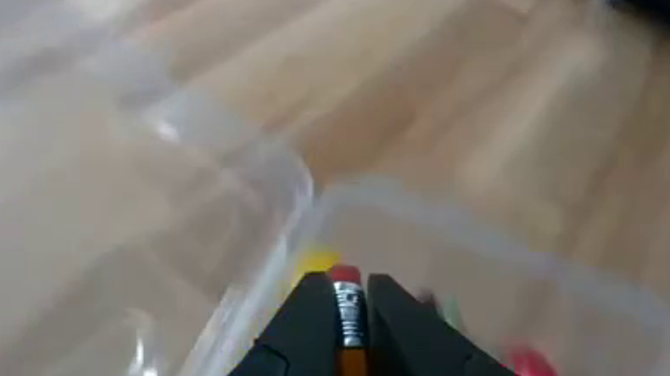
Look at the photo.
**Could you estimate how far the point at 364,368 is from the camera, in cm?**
8.2 cm

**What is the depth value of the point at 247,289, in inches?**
7.9 in

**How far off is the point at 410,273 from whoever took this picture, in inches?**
8.7 in

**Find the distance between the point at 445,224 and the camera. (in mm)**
244 mm

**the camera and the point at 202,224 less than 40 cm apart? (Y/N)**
Y

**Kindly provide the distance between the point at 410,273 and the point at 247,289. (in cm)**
6.4 cm

